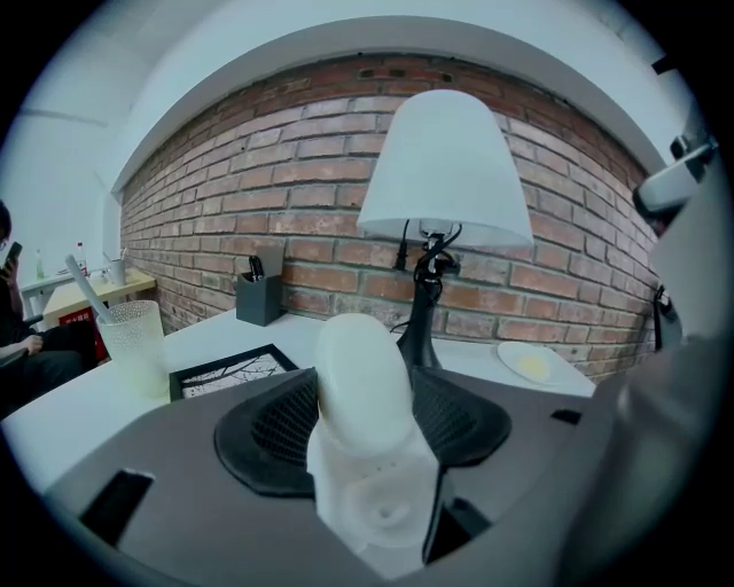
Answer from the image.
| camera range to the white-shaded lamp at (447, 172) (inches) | 5 |
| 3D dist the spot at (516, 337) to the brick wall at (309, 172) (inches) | 23 |
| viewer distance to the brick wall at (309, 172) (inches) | 13 |
